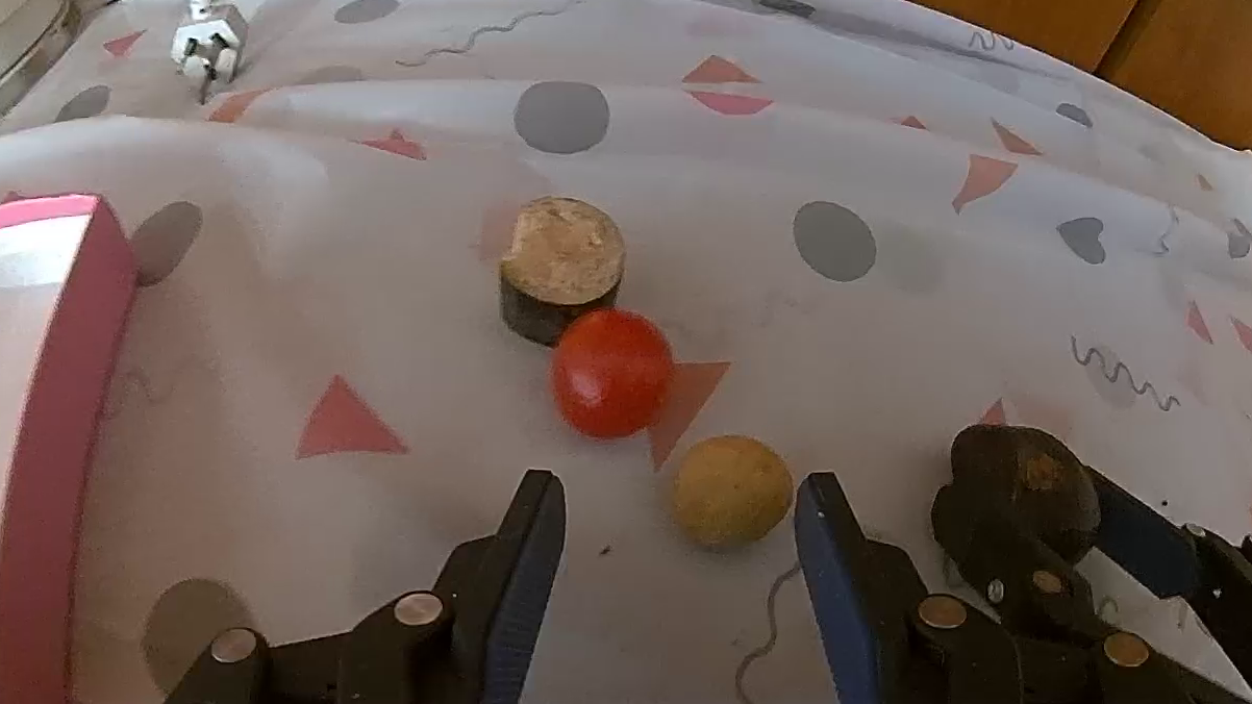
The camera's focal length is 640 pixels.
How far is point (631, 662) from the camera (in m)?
0.120
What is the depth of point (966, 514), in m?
0.142
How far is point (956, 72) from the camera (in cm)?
31.6
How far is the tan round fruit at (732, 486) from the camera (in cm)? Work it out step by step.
True size ≈ 2.5 cm
Opposite edges: (732, 435), (732, 546)
Apparent size = 546 - 435 = 111 px
Distance = focal length * true size / apparent size = 640 * 2.5 / 111 = 14.4 cm
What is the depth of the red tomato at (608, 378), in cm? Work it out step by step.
True size ≈ 3.0 cm
Opposite edges: (594, 436), (625, 312)
Apparent size = sqrt((625 - 594)^2 + (436 - 312)^2) = 128 px
Distance = focal length * true size / apparent size = 640 * 3.0 / 128 = 15.0 cm
